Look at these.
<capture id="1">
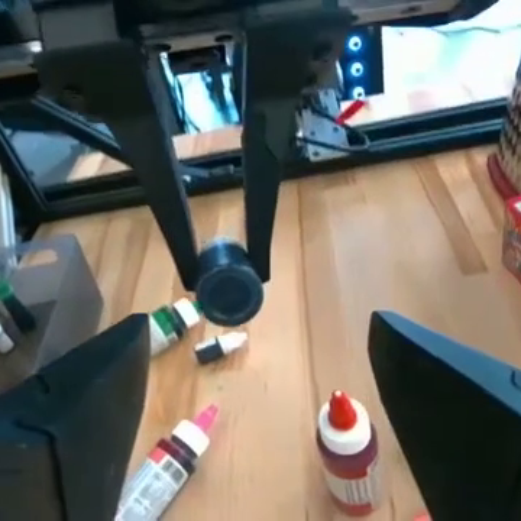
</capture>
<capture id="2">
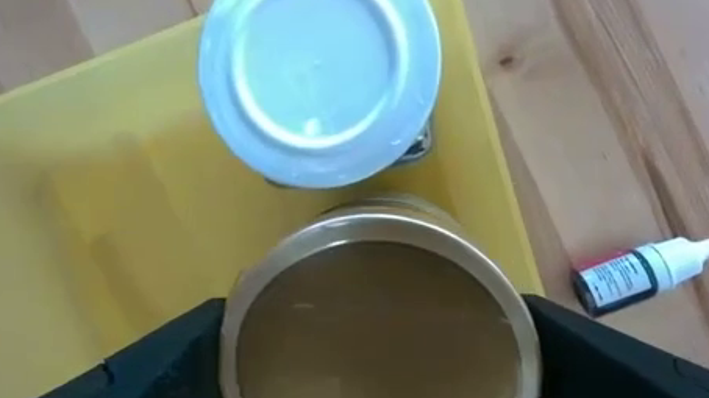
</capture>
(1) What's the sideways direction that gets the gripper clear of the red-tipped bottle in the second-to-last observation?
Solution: left
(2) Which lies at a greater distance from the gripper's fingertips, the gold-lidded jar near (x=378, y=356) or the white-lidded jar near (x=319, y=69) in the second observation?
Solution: the white-lidded jar
